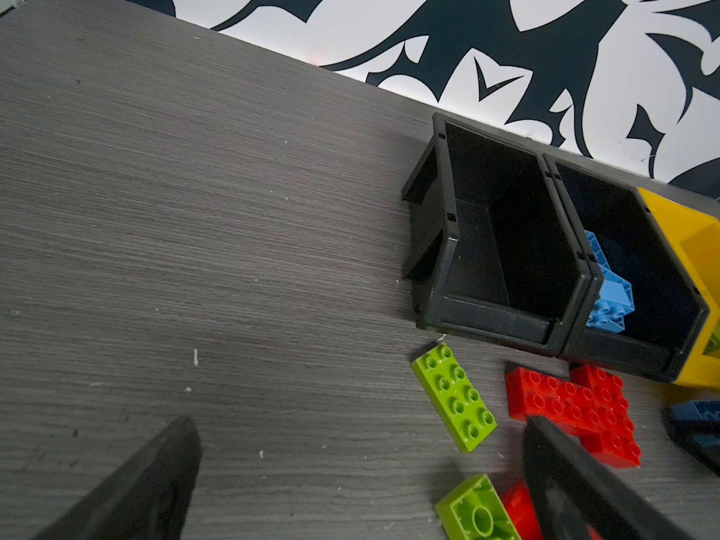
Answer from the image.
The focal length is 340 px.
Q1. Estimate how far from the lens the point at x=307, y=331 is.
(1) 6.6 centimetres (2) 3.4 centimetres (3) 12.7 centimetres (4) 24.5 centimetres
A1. 4

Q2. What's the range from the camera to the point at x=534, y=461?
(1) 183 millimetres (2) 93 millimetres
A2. 2

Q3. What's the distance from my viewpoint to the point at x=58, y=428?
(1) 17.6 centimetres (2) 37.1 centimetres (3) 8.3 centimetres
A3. 1

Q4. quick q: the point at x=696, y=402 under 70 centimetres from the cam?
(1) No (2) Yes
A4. 2

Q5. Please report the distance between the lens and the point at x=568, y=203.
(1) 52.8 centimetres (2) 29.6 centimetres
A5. 2

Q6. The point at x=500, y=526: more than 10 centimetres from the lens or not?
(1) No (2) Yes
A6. 2

